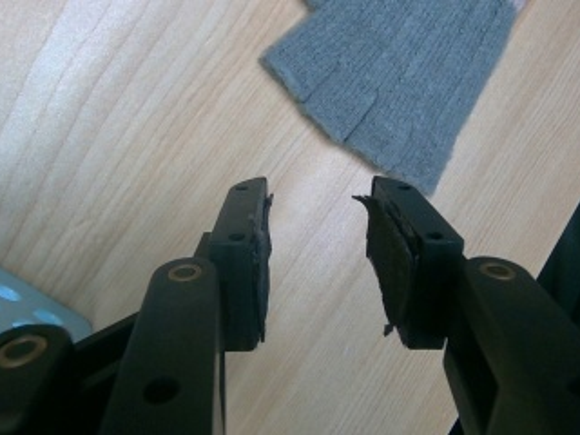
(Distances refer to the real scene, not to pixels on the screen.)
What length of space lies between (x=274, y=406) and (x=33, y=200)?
0.13 meters

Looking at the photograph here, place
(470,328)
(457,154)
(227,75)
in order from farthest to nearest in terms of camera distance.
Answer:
(457,154)
(227,75)
(470,328)

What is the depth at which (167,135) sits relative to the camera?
0.16 m

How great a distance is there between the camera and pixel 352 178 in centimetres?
17.5

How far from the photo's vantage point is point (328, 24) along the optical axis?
0.551ft

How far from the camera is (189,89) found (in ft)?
0.52

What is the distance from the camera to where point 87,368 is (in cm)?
6.5

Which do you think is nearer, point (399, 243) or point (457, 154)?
point (399, 243)

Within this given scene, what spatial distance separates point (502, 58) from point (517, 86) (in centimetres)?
1.5

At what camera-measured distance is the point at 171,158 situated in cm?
15.7

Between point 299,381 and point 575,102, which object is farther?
point 575,102

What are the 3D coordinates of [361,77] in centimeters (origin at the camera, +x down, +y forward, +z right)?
(-6.1, 17.1, 3.1)

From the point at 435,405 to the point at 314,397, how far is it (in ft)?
0.20

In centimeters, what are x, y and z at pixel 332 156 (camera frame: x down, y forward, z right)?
(-2.7, 17.2, 1.9)

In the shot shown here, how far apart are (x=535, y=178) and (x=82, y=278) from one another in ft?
0.70

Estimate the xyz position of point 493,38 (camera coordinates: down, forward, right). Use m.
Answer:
(-0.085, 0.185, 0.097)

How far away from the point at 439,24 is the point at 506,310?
16.1cm

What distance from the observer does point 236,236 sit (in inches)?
3.32

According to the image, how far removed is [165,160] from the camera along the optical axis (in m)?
0.16

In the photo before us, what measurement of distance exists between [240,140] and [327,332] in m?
0.09

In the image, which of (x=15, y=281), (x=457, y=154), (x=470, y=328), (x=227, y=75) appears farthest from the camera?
(x=457, y=154)

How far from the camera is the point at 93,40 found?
151mm

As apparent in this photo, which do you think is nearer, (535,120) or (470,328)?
(470,328)
